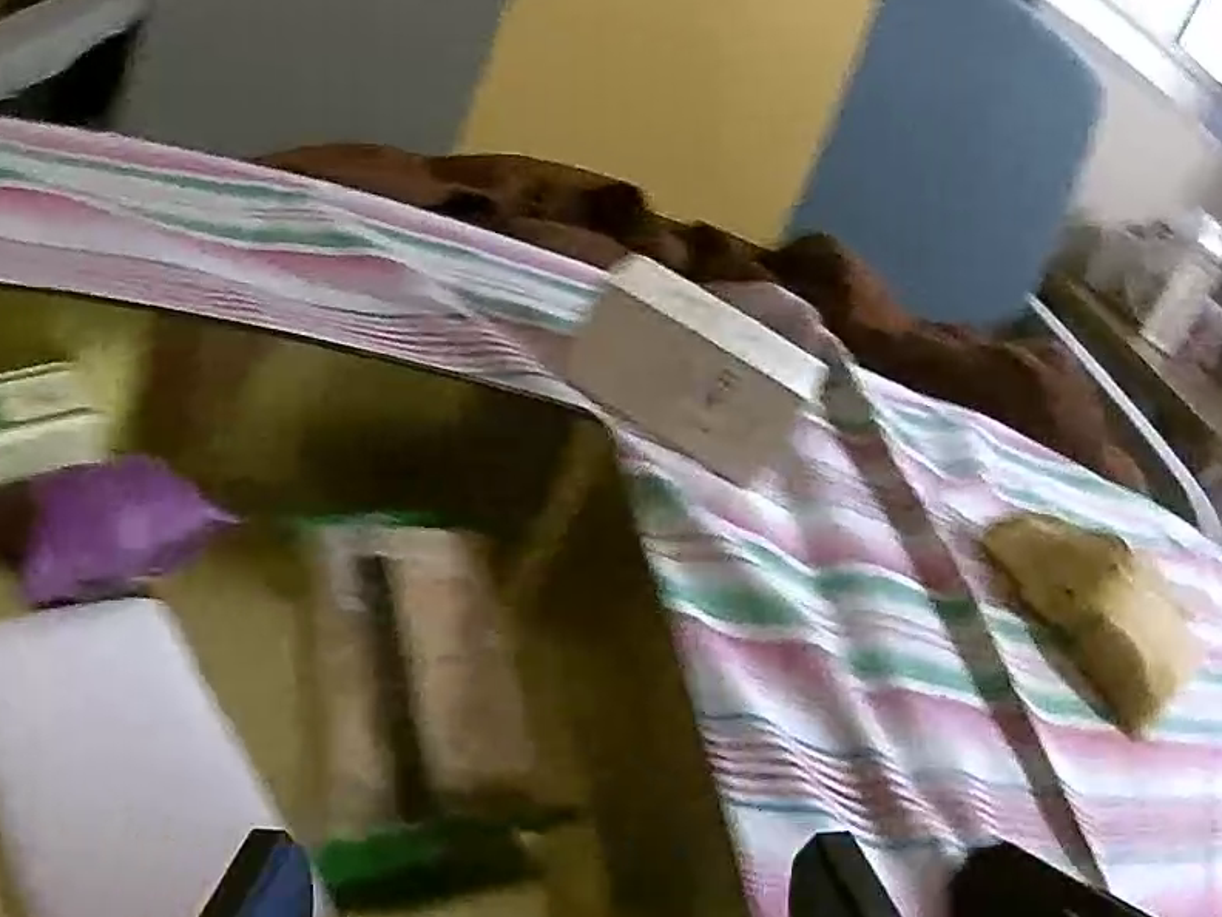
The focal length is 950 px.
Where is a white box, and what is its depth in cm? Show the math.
Position in the image: (676, 360)
Endpoints: (590, 312), (792, 429)
Apparent size = √((792 - 590)² + (429 - 312)²) = 233 px
Actual size ≈ 9.3 cm
Depth = focal length × actual size / apparent size = 950 × 9.3 / 233 = 37.9 cm
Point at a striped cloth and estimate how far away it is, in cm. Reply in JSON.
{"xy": [864, 695], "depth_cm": 32.0}
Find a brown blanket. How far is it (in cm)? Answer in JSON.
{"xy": [556, 207], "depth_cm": 69.4}
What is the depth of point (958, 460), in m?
0.506
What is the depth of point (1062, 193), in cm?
101.7
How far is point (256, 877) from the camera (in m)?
0.104
